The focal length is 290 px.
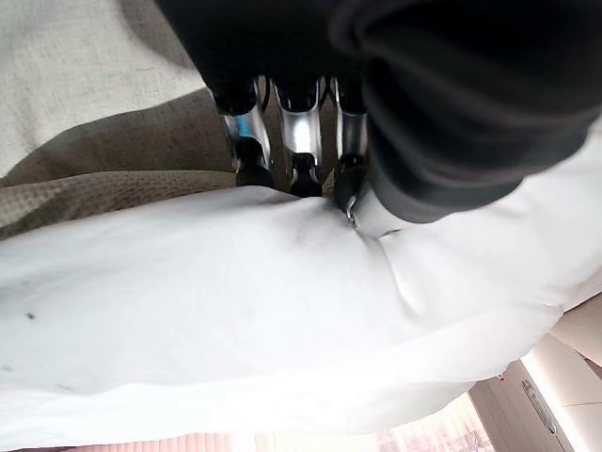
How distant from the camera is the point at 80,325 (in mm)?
118

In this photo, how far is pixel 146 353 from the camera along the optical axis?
124 mm

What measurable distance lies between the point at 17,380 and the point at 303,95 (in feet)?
0.542

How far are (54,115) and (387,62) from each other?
0.199 metres

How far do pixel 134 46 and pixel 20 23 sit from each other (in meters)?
0.061

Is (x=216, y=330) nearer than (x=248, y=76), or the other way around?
(x=248, y=76)

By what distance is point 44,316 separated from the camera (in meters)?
0.116

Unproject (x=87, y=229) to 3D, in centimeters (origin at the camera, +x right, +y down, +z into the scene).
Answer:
(-8.8, -0.6, 11.7)

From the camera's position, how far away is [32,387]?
0.123 metres

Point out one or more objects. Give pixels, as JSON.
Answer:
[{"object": "white cloth", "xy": [235, 282]}]

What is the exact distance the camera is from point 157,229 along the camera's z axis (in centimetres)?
11.9

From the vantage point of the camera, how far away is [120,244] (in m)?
0.118

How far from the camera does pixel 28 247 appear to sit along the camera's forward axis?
0.116 m

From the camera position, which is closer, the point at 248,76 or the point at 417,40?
the point at 417,40

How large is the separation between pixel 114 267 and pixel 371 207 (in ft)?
0.340

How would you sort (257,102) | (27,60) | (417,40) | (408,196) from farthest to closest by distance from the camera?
(27,60) → (257,102) → (408,196) → (417,40)

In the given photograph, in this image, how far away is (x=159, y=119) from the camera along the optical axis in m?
0.175

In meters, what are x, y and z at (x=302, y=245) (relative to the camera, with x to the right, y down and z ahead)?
(-0.003, 0.001, 0.121)
